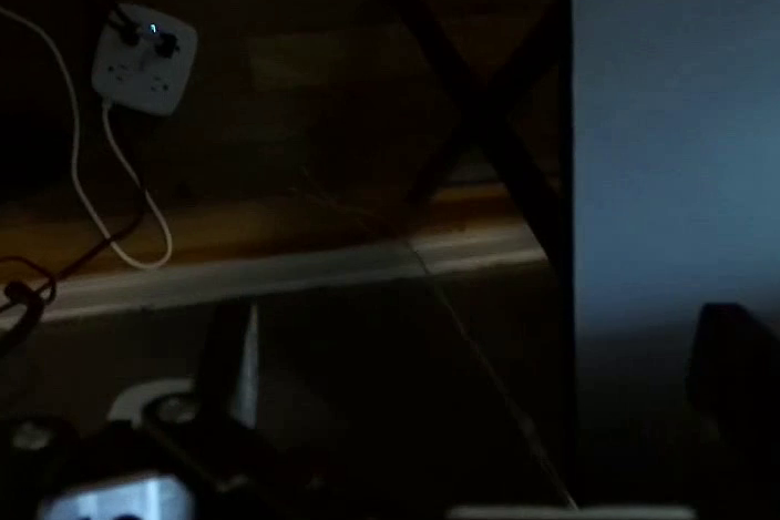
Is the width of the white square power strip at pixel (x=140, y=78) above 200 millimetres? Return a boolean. false
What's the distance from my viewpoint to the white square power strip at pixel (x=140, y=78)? 90.1 centimetres
